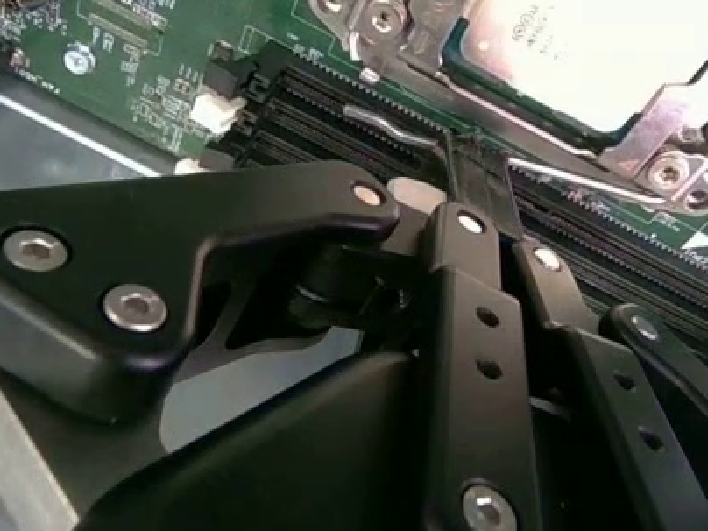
camera range to pixel (644, 290): 17.1 cm
foreground pick, pixel (127, 49) vs pixel (437, 58): pixel (437, 58)
line length pixel (437, 58) to the thin metal locking lever near (587, 176): 4.5 cm
more remote of pixel (388, 240) and pixel (216, 77): pixel (216, 77)
nearest to cam (pixel (686, 48)|the thin metal locking lever near (587, 176)): pixel (686, 48)
distance pixel (127, 49) to pixel (700, 253): 14.8 cm
line length pixel (686, 48) to pixel (388, 240): 6.9 cm
